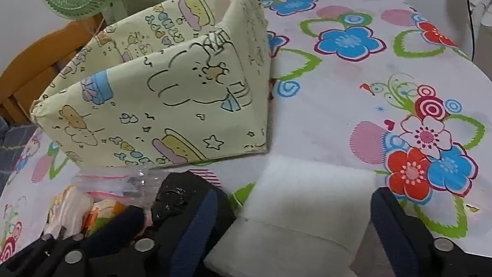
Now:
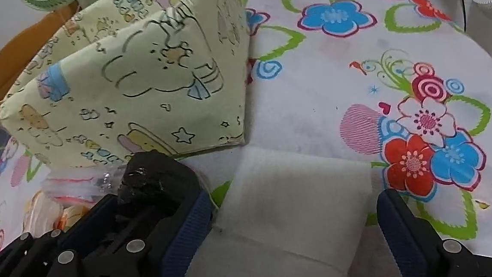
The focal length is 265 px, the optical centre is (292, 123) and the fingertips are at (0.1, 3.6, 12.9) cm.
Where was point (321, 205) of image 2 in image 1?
[332, 204]
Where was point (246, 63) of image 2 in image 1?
[268, 82]
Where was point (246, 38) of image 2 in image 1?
[268, 60]
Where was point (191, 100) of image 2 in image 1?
[224, 111]
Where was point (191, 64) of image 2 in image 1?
[226, 81]
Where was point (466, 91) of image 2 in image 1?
[463, 110]
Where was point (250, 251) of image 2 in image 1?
[272, 237]
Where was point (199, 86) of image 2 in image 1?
[232, 100]
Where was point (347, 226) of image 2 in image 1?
[354, 221]
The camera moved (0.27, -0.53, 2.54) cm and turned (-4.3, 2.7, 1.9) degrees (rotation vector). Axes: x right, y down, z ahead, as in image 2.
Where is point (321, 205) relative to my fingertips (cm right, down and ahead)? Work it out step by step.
Match in image 1: (332, 204)
Lens distortion: small
With the camera's turn undone = (332, 204) rotated by (4.3, -2.7, -1.9) degrees = (321, 181)
Disparity in y = 181 − 205 = -24 px
Pixels from centre = 181 − 123 = 58 px
Depth = (focal length × move down − pixels from centre × move ahead) ÷ disparity = (265 × (-0.53) − 58 × 2.54) ÷ (-24) = (-140.45 − 147.32) ÷ (-24) = -287.77 ÷ (-24) = 12.0 cm
Right of the camera ≈ 1.3 cm
Down from the camera ≈ 3.9 cm
Offset = (right, down, depth) − fingertips = (1.3, 3.9, 12.0) − (0.1, 3.6, 12.9) = (1.2, 0.3, -0.9) cm
Would closing now pinch that exact spot? yes
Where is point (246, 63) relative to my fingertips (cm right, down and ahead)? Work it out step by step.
Match in image 1: (268, 82)
Lens distortion: small
With the camera's turn undone = (268, 82) rotated by (4.3, -2.7, -1.9) degrees = (253, 62)
Disparity in x = 253 − 246 = 7 px, too small to triangulate
Depth by eye ≈ 20.4 cm
Right of the camera ≈ -3.7 cm
Down from the camera ≈ -4.7 cm
Offset = (right, down, depth) − fingertips = (-3.7, -4.7, 20.4) − (0.1, 3.6, 12.9) = (-3.8, -8.3, 7.5) cm
Would closing now pinch that exact spot? no
